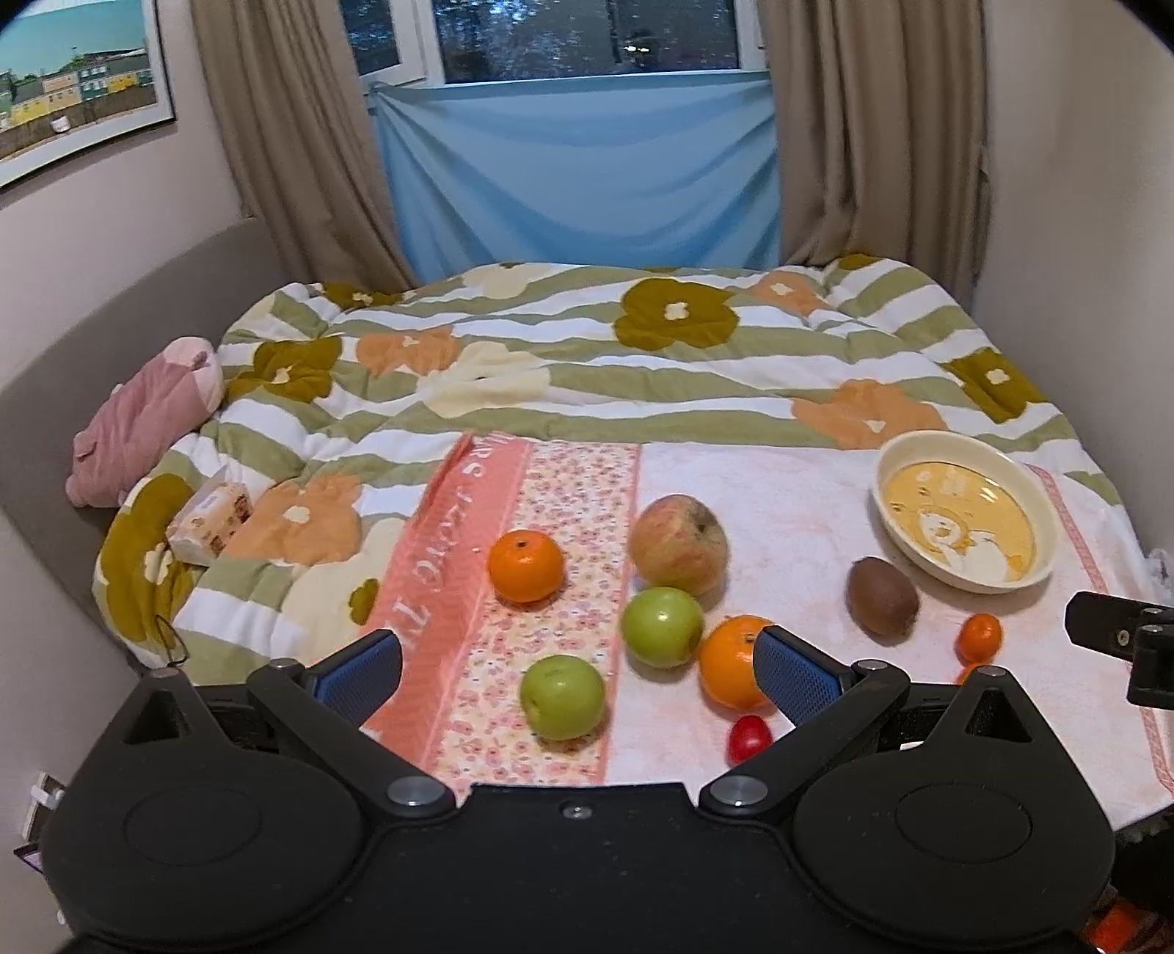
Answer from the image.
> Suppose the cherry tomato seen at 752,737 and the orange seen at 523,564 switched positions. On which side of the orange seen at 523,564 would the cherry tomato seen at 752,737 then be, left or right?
Left
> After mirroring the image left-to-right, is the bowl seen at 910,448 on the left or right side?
Left
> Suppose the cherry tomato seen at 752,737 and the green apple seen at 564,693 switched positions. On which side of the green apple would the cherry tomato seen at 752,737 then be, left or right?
Left
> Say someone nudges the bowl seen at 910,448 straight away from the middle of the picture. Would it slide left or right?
Right
